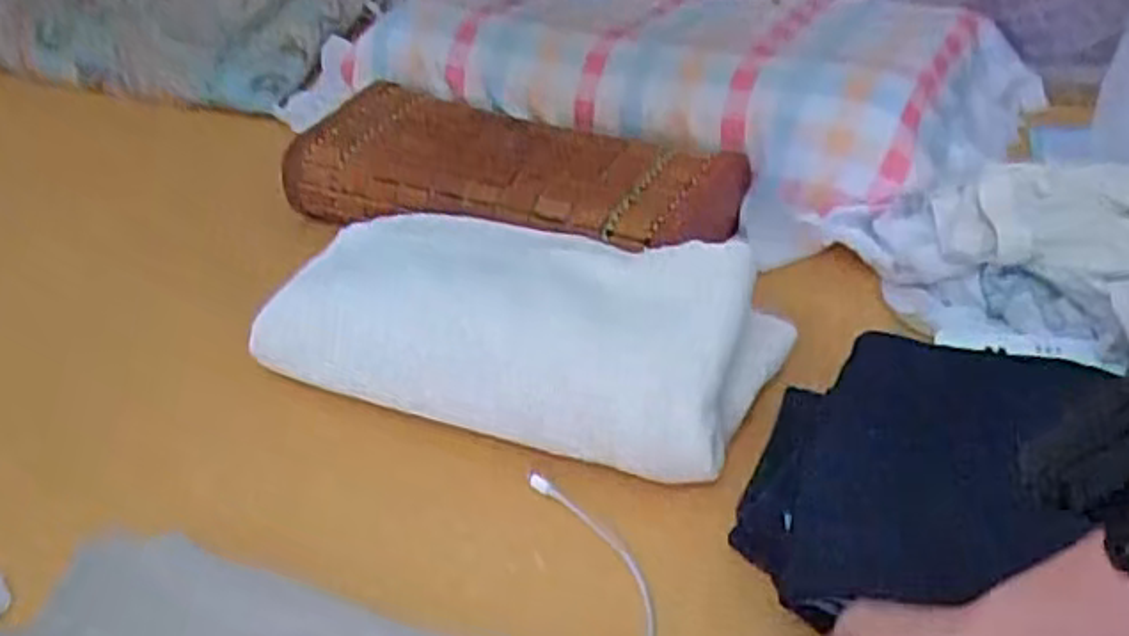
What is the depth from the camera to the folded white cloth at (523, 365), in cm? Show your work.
Edge pixels: (253, 321), (783, 365)
True size across the view ≈ 37.4 cm
Size in pixels = √((783 - 253)² + (365 - 321)²) = 532 px
Focal length ≈ 1020 px
Depth = focal length · true size / size in pixels = 1020 · 37.4 / 532 = 71.7 cm
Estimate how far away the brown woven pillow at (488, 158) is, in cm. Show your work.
Edge pixels: (287, 146), (747, 188)
True size across the view ≈ 39.4 cm
Size in pixels = √((747 - 287)² + (188 - 146)²) = 462 px
Depth = focal length · true size / size in pixels = 1020 · 39.4 / 462 = 87.0 cm
